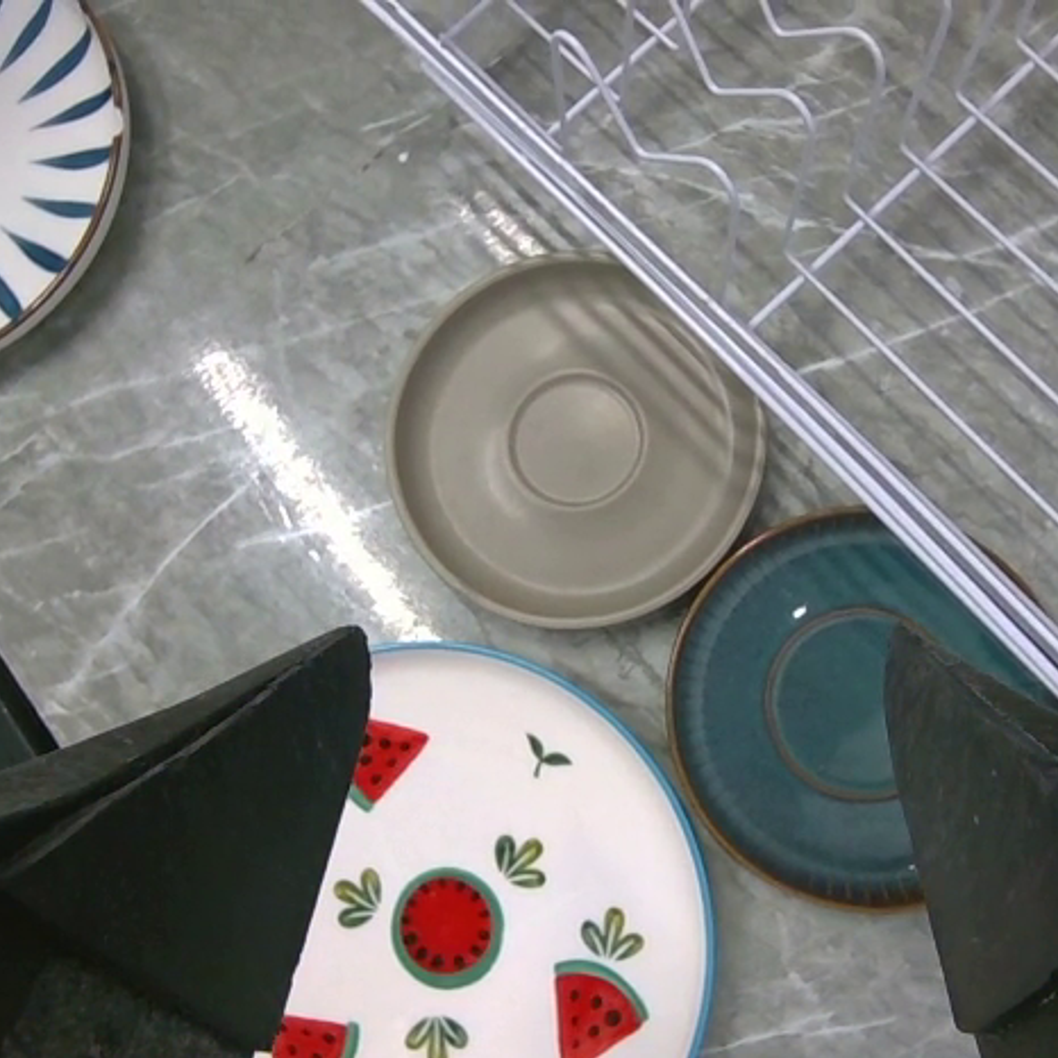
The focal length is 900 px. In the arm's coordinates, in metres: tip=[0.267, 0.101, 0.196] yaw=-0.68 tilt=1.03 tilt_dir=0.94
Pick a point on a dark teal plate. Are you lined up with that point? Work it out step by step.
Dark teal plate: at (779, 727)
Spot straight below the gripper: (681, 663)
Error right in the picture ≈ 0.035 m
Error up in the picture ≈ -0.023 m
Picture right, in the arm's axes = (cos(yaw), sin(yaw)) = (cos(-0.68), sin(-0.68)) = (0.778, -0.629)
Picture up, in the arm's axes = (-sin(yaw), cos(yaw)) = (0.629, 0.778)
Move = error right × picture right + error up × picture up = 0.035 × (0.778, -0.629) + (-0.023) × (0.629, 0.778) = (0.013, -0.040) m
Target = tip + move = (0.267, 0.101) + (0.013, -0.040) = (0.280, 0.061) m
Length of the move = √(0.013² + (-0.040)²) = 0.042 m
Lined up (within 0.02 m)? 0.042 ≥ 0.02, so no
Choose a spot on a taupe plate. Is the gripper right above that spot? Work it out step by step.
Taupe plate: at (577, 452)
Spot straight below the gripper: (681, 663)
Error right in the picture ≈ -0.041 m
Error up in the picture ≈ 0.081 m
Picture right, in the arm's axes = (cos(yaw), sin(yaw)) = (cos(-0.68), sin(-0.68)) = (0.778, -0.629)
Picture up, in the arm's axes = (-sin(yaw), cos(yaw)) = (0.629, 0.778)
Move = error right × picture right + error up × picture up = -0.041 × (0.778, -0.629) + 0.081 × (0.629, 0.778) = (0.019, 0.089) m
Target = tip + move = (0.267, 0.101) + (0.019, 0.089) = (0.286, 0.190) m
Length of the move = √(0.019² + 0.089²) = 0.091 m
Lined up (within 0.02 m)? 0.091 ≥ 0.02, so no
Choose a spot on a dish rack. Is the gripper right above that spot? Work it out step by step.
Dish rack: at (1027, 250)
Spot straight below the gripper: (681, 663)
Error right in the picture ≈ 0.134 m
Error up in the picture ≈ 0.159 m
Picture right, in the arm's axes = (cos(yaw), sin(yaw)) = (cos(-0.68), sin(-0.68)) = (0.778, -0.629)
Picture up, in the arm's axes = (-sin(yaw), cos(yaw)) = (0.629, 0.778)
Move = error right × picture right + error up × picture up = 0.134 × (0.778, -0.629) + 0.159 × (0.629, 0.778) = (0.204, 0.039) m
Target = tip + move = (0.267, 0.101) + (0.204, 0.039) = (0.471, 0.140) m
Length of the move = √(0.204² + 0.039²) = 0.208 m
Lined up (within 0.02 m)? 0.208 ≥ 0.02, so no
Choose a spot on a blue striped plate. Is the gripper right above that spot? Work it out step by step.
Blue striped plate: at (17, 89)
Spot straight below the gripper: (681, 663)
Error right in the picture ≈ -0.287 m
Error up in the picture ≈ 0.244 m
Picture right, in the arm's axes = (cos(yaw), sin(yaw)) = (cos(-0.68), sin(-0.68)) = (0.778, -0.629)
Picture up, in the arm's axes = (-sin(yaw), cos(yaw)) = (0.629, 0.778)
Move = error right × picture right + error up × picture up = -0.287 × (0.778, -0.629) + 0.244 × (0.629, 0.778) = (-0.070, 0.370) m
Target = tip + move = (0.267, 0.101) + (-0.070, 0.370) = (0.197, 0.471) m
Length of the move = √((-0.070)² + 0.370²) = 0.377 m
Lined up (within 0.02 m)? 0.377 ≥ 0.02, so no
